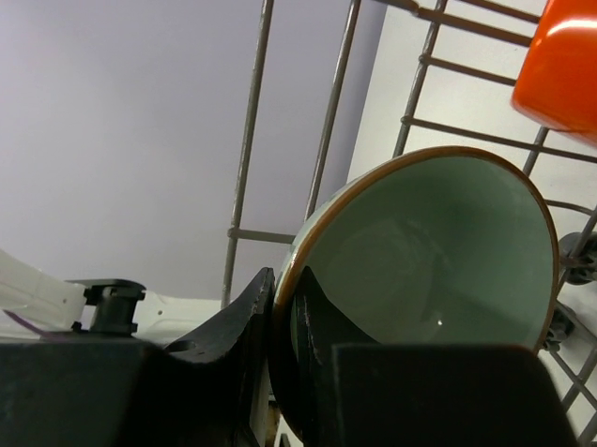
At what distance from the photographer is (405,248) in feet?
0.574

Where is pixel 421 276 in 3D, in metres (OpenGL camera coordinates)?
(0.061, -0.026, -0.182)

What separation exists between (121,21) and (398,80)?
1.654 feet

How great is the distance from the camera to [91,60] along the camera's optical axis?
2.217 feet

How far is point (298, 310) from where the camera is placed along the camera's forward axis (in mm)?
99

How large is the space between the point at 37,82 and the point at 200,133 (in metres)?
0.299

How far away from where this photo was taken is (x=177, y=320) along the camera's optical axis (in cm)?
51.9

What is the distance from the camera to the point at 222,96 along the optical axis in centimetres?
72.5

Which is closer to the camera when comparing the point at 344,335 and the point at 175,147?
the point at 344,335

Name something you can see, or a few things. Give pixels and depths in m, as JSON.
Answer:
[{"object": "teal bowl", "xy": [439, 252], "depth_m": 0.179}]

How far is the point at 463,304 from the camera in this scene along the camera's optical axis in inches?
7.13

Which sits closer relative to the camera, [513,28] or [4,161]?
[513,28]

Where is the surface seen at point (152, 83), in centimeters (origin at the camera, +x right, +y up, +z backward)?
(-27.7, 26.6, -70.3)

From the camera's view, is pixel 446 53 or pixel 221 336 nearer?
pixel 221 336

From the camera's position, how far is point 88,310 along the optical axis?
0.541m

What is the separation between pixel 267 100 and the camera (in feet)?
2.423

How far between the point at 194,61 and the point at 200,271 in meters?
0.432

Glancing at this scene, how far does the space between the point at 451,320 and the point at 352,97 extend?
65.2cm
